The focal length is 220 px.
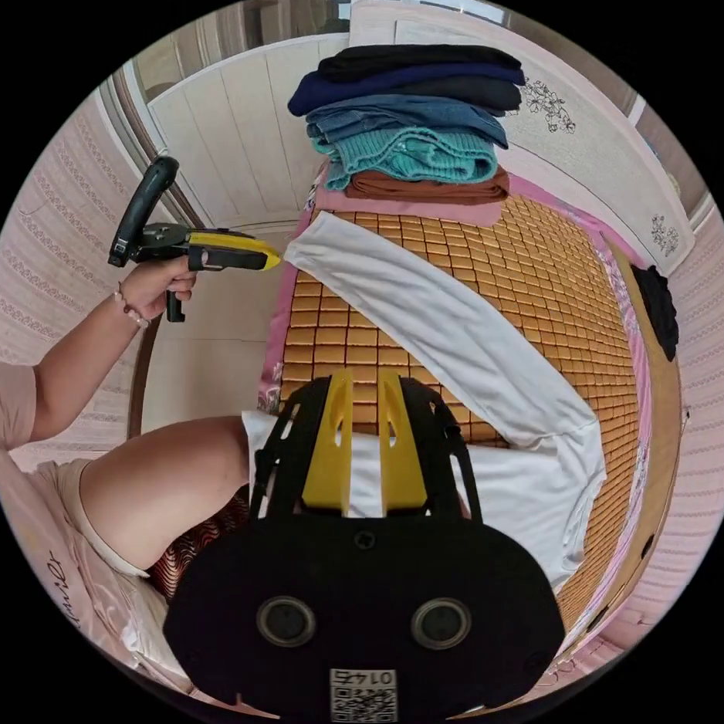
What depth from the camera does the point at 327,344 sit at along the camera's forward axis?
30.1 centimetres

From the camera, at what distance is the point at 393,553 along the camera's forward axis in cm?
3.9

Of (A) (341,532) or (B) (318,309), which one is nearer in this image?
(A) (341,532)

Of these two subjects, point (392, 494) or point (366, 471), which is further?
point (366, 471)

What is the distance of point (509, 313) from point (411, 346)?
0.197 m

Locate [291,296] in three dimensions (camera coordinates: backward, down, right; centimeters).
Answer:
(-32.6, -10.2, -11.1)

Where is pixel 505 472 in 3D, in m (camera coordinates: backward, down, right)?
(-0.254, 0.161, 0.212)

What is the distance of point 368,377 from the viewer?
11.35 inches

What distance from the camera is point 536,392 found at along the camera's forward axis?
0.944ft

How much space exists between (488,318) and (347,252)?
0.254 meters

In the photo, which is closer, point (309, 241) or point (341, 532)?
point (341, 532)

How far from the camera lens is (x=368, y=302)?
316 mm

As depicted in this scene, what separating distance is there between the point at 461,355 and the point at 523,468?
20.3 cm

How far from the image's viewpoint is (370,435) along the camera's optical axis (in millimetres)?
269

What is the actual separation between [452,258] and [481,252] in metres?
0.075

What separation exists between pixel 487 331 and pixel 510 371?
0.073 metres

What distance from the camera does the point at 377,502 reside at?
0.247 meters

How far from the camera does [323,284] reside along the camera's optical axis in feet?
1.068

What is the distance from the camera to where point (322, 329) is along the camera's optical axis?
306 millimetres

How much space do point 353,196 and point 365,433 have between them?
1.297 ft

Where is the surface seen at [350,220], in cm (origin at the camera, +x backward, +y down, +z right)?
(-36.2, -26.5, -2.2)
